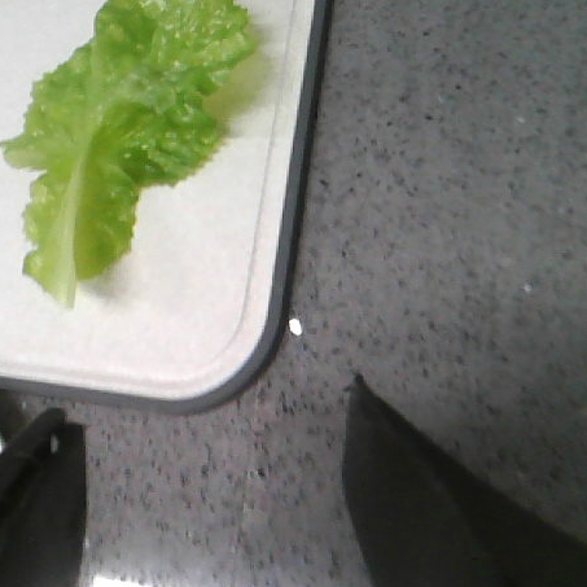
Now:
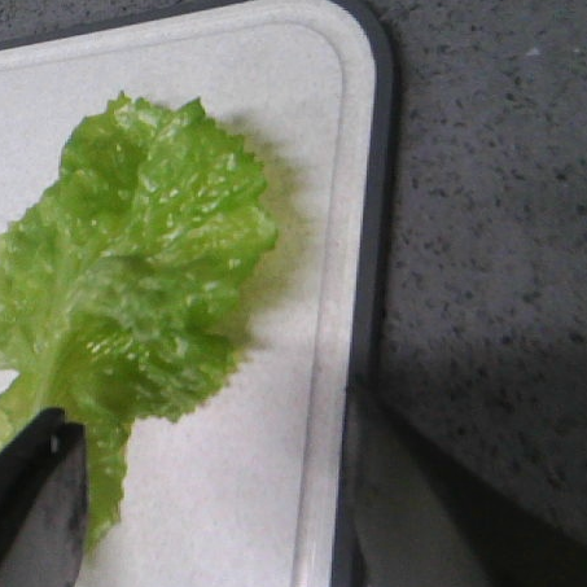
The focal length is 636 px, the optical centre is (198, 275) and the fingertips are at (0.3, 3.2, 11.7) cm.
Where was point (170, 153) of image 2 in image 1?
[182, 4]
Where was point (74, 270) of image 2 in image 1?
[103, 89]
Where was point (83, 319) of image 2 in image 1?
[114, 111]
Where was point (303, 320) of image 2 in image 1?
[265, 117]
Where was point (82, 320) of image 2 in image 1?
[113, 113]
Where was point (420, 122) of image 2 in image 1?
[344, 6]
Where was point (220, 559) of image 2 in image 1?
[203, 258]
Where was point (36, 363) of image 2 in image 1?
[72, 150]
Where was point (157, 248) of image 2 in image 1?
[170, 64]
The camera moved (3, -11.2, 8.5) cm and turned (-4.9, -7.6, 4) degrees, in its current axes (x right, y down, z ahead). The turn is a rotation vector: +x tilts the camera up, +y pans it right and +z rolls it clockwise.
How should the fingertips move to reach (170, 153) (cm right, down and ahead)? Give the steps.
Same point in image 1: (182, 4)
Lens distortion: small
Without the rotation = (182, 4) rotated by (4.9, 7.6, -4) degrees = (246, -65)
Shift in y = -65 - 153 = -218 px
Pixels from centre = -65 - 275 = -340 px
Depth = (focal length * move down - pixels from centre * move ahead) / shift = (636 * (-11.2) - (-340) * 8.5) / (-218) = (-7123.2 - (-2890)) / (-218) = -4233.2 / (-218) = 19.4 cm
Right of the camera = (x - centre x) * depth / focal length = (170 - 198) * 19.4 / 636 = -0.9 cm
Down from the camera = (y - centre y) * depth / focal length = (153 - 275) * 19.4 / 636 = -3.7 cm
From the fingertips = (right, down, depth) - fingertips = (-0.9, -3.7, 19.4) - (0.3, 3.2, 11.7) = (-1.2, -6.9, 7.7) cm
Is that point where the fingertips would close? no
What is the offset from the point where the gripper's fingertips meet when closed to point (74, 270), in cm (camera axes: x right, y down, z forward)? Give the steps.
Same point in image 1: (103, 89)
Lens distortion: small
Without the rotation = (103, 89) rotated by (4.9, 7.6, -4) degrees = (172, 35)
Shift in y = 35 - 270 = -235 px
Pixels from centre = 35 - 275 = -240 px
Depth = (focal length * move down - pixels from centre * move ahead) / shift = (636 * (-11.2) - (-240) * 8.5) / (-235) = (-7123.2 - (-2040)) / (-235) = -5083.2 / (-235) = 21.6 cm
Right of the camera = (x - centre x) * depth / focal length = (74 - 198) * 21.6 / 636 = -4.2 cm
Down from the camera = (y - centre y) * depth / focal length = (270 - 275) * 21.6 / 636 = -0.2 cm
From the fingertips = (right, down, depth) - fingertips = (-4.2, -0.2, 21.6) - (0.3, 3.2, 11.7) = (-4.5, -3.4, 9.9) cm
Is that point where the fingertips would close? no
